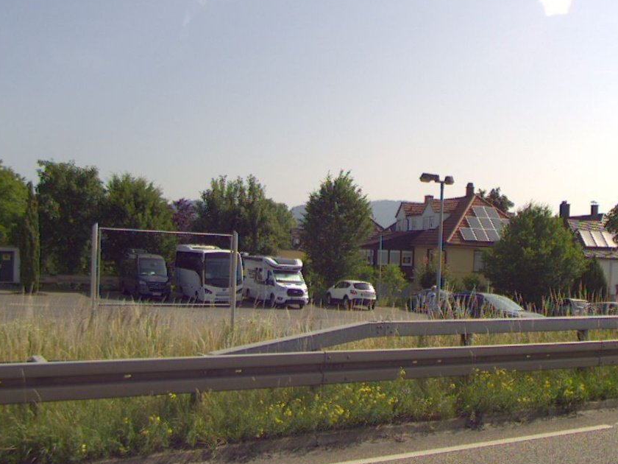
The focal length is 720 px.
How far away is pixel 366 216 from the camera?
4700 centimetres

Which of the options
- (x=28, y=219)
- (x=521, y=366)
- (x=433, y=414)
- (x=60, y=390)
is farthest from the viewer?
(x=28, y=219)

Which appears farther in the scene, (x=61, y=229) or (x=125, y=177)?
(x=125, y=177)

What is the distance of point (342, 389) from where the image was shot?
6746 millimetres

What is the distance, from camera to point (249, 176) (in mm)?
49608

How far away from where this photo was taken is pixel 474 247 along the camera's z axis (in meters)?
54.8

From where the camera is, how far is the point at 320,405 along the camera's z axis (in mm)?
6449

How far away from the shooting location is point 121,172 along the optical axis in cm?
5078

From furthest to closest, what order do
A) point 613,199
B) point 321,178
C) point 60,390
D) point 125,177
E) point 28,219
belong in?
point 125,177, point 321,178, point 28,219, point 613,199, point 60,390

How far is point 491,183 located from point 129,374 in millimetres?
68971

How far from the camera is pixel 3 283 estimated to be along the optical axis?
45.7 m

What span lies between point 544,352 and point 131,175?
46.1m

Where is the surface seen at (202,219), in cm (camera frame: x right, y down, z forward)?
(-709, -81, 4794)

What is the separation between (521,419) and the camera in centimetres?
747

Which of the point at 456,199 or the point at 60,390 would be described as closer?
the point at 60,390

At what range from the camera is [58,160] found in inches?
1918

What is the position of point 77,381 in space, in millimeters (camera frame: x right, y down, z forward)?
(-1800, 1113, 5541)

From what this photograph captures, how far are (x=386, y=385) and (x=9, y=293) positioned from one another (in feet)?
114

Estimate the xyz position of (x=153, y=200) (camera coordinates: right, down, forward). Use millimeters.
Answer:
(-10898, -2089, 50480)

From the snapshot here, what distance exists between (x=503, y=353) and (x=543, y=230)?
4310 cm

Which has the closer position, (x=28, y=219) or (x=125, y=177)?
(x=28, y=219)

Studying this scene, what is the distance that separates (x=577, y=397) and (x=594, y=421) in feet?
2.85

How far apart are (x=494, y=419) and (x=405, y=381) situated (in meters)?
0.98
